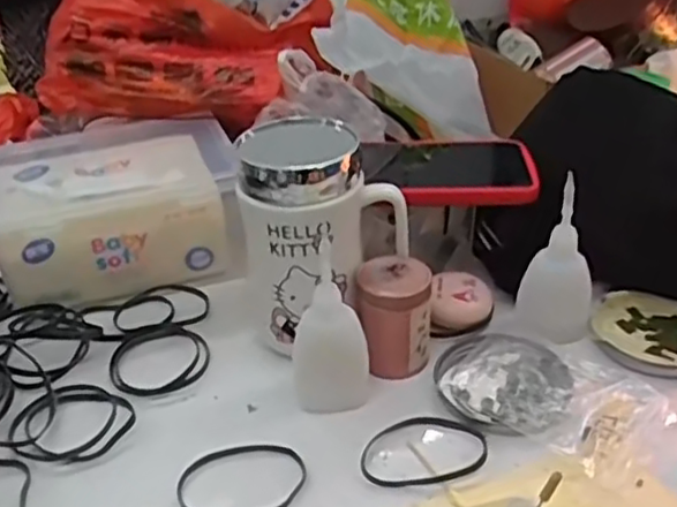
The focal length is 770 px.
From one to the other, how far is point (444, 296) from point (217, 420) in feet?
0.56

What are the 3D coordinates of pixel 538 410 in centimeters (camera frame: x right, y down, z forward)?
(11.4, 9.0, 44.5)

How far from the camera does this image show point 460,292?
1.698 feet

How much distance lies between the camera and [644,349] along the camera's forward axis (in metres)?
0.49

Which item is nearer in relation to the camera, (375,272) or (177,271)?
(375,272)

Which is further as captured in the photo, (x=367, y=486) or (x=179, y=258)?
(x=179, y=258)

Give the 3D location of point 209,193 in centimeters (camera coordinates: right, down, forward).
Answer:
(-9.0, -4.2, 53.9)

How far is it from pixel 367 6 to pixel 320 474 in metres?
0.37

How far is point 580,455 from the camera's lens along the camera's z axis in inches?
16.37

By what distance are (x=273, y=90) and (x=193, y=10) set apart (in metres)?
0.09

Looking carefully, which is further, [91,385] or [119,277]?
[119,277]

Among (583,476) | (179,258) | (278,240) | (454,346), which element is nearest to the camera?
(583,476)

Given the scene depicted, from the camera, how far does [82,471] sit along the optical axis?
0.42 m

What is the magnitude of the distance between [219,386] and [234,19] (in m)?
0.29

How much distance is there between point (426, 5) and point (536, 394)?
13.46 inches

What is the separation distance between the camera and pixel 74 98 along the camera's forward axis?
0.64m

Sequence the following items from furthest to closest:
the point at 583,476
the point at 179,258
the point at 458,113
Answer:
the point at 458,113, the point at 179,258, the point at 583,476

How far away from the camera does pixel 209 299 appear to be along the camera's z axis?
0.56m

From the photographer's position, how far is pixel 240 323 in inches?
21.06

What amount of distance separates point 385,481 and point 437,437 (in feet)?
0.14

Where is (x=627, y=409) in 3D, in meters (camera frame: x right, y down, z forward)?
(0.163, 0.088, 0.440)

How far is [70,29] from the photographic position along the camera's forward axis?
61.5cm

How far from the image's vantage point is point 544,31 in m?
0.82
